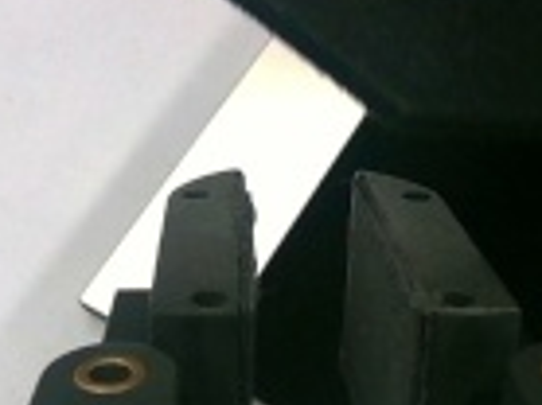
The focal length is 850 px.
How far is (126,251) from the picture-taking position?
0.169 meters

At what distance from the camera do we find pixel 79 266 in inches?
6.65

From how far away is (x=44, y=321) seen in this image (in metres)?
0.163

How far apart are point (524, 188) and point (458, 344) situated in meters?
0.083

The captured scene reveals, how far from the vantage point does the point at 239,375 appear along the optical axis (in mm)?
79

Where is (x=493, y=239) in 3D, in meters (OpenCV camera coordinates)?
(0.039, 0.007, 0.149)

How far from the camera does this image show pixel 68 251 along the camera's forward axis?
171 millimetres

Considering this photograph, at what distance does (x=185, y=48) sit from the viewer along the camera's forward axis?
0.196 metres

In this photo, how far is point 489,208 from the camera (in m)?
0.153

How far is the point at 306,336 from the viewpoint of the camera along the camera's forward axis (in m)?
0.147

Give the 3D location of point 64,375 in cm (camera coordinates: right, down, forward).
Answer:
(-1.8, 1.5, 7.3)

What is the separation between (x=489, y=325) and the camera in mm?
77

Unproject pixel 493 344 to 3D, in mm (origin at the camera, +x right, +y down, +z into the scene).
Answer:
(21, 13, 78)

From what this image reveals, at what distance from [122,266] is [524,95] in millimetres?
95
